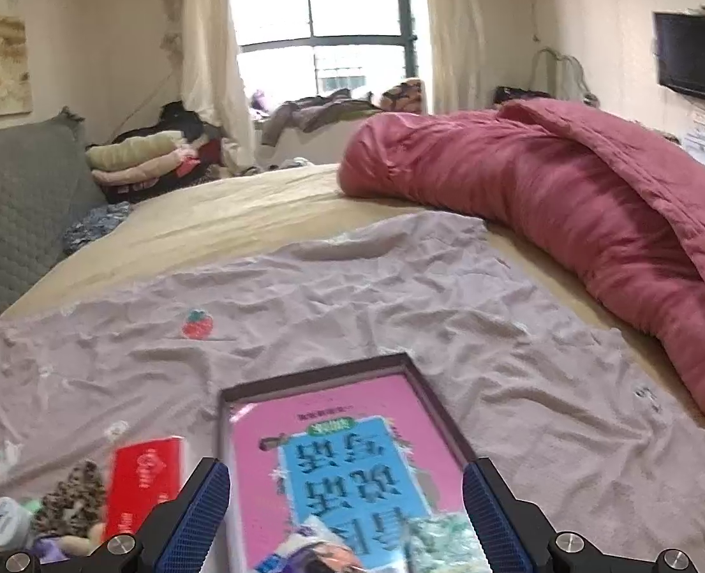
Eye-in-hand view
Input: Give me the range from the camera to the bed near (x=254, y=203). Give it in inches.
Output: It's 51.4in away.
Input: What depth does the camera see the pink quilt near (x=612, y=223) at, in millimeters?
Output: Somewhere near 533mm.
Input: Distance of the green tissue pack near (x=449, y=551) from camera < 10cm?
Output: Nope
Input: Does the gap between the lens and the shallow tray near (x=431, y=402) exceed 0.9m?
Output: Nope
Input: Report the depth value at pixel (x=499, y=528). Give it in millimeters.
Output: Close to 75mm.
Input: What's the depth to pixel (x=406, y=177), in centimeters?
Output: It's about 107.7cm away.
